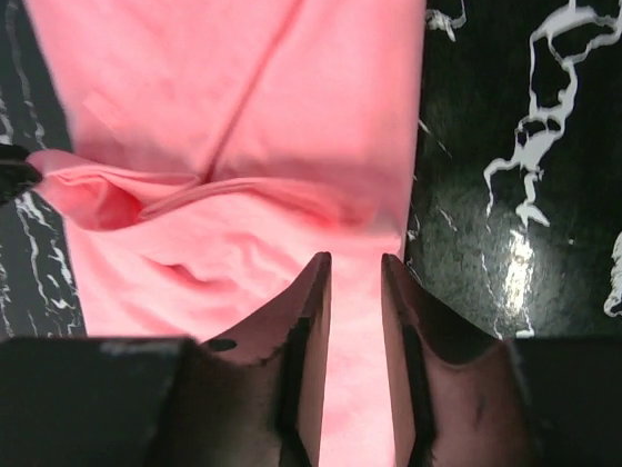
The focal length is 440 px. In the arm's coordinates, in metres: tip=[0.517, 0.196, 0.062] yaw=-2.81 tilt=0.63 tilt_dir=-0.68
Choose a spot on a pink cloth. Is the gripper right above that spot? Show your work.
Pink cloth: pixel (236, 71)
Spot straight below the gripper: (393, 215)
Gap right in the image: about -0.069 m
Gap up in the image: about 0.060 m
Image right, in the arm's axes = (cos(yaw), sin(yaw)) = (cos(-2.81), sin(-2.81)) = (-0.946, -0.326)
Image up, in the arm's axes = (-sin(yaw), cos(yaw)) = (0.326, -0.946)
Move = gap right * image right + gap up * image up = -0.069 * (-0.946, -0.326) + 0.060 * (0.326, -0.946) = (0.085, -0.034) m
Goal = tip + move = (0.517, 0.196) + (0.085, -0.034) = (0.602, 0.162) m
Length of the move = sqrt(0.085^2 + (-0.034)^2) = 0.092 m
Lined up (within 0.02 m)? 0.092 >= 0.02, so no
